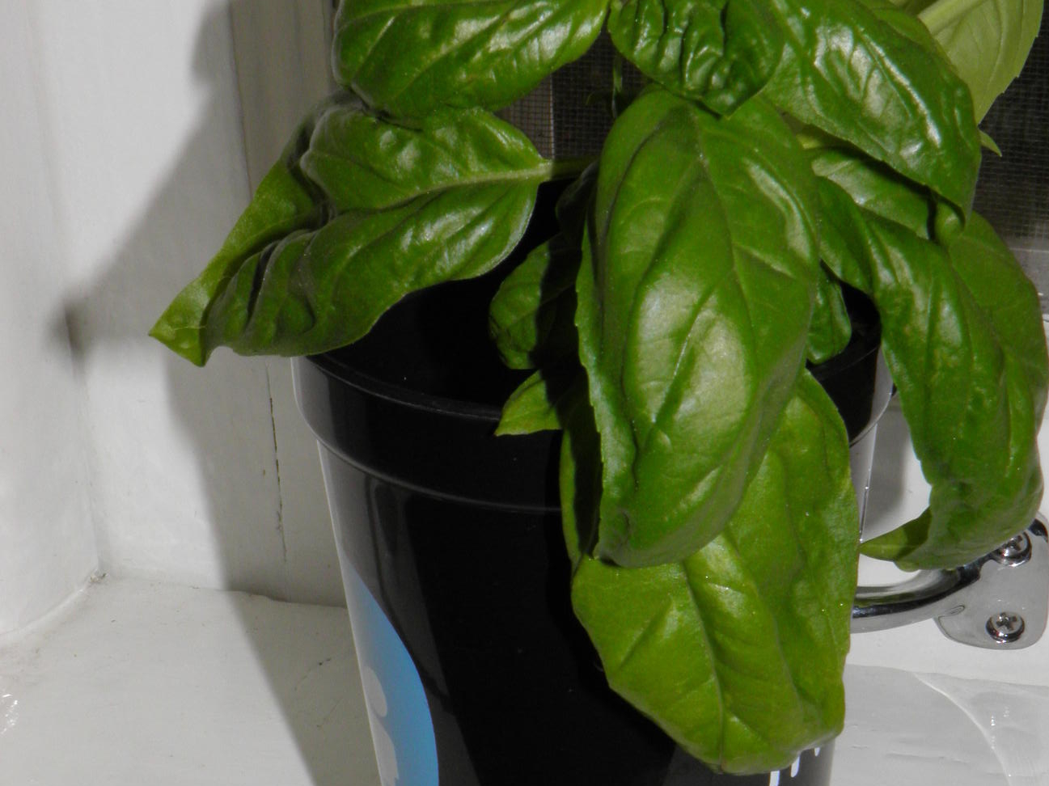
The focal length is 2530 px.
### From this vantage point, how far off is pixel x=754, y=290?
33.7 centimeters.

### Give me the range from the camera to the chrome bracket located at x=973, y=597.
54.7 centimeters.

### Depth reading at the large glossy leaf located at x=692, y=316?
33.4 centimeters.

